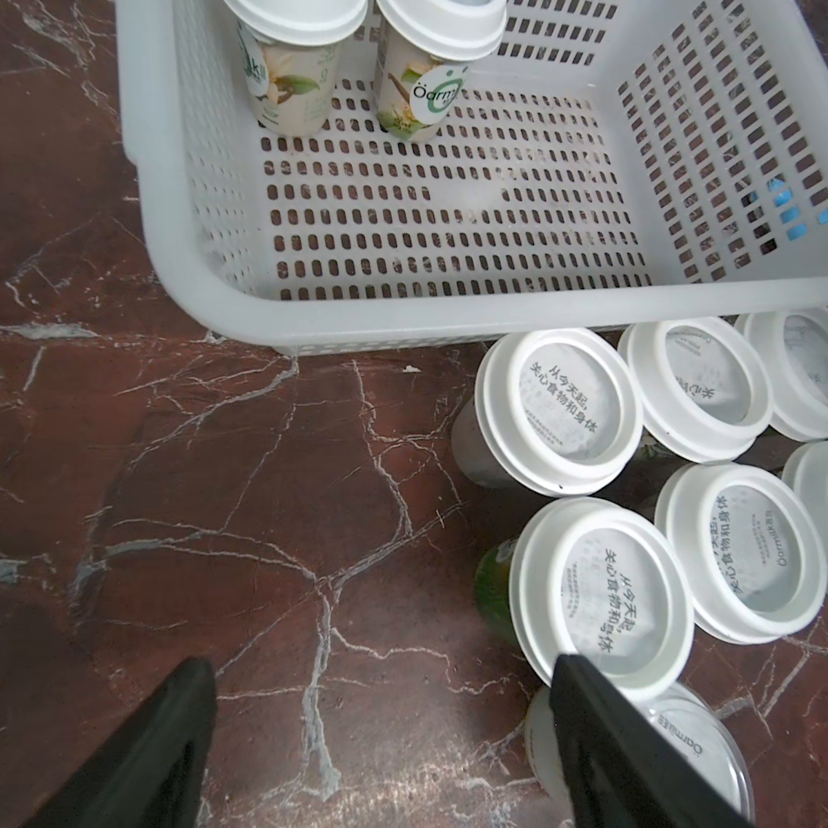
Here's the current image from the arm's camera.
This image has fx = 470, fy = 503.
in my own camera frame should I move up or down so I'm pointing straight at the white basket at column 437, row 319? up
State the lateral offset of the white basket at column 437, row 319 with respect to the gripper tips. right by 1.9cm
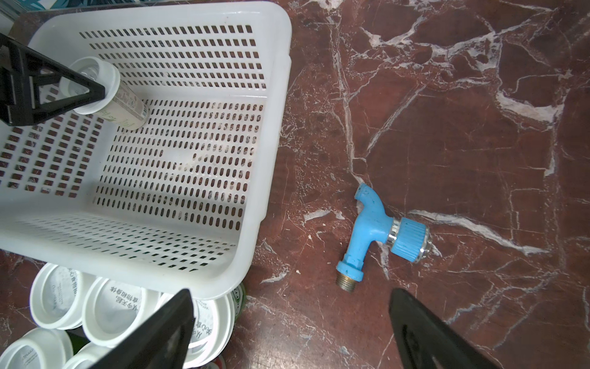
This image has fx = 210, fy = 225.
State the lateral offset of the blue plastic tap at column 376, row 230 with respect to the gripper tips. right by 8.9cm
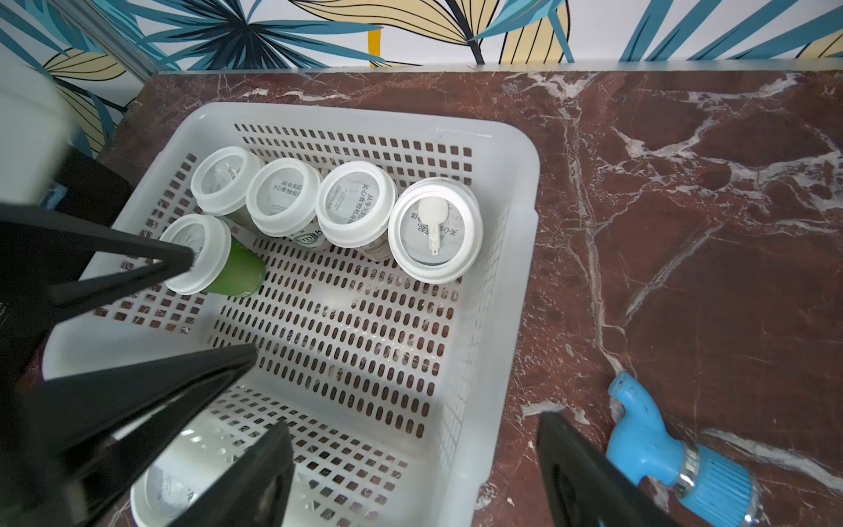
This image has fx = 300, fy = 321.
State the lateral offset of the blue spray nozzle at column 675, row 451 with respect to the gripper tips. right by 16.6cm
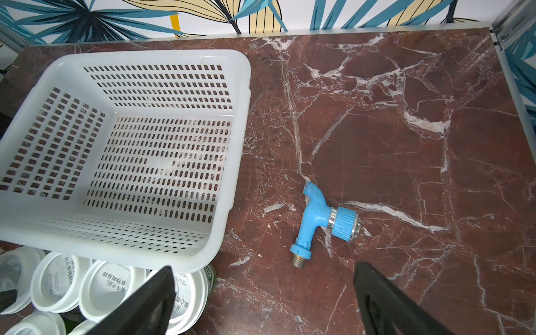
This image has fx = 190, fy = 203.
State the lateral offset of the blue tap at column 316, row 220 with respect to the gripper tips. right by 7.1cm
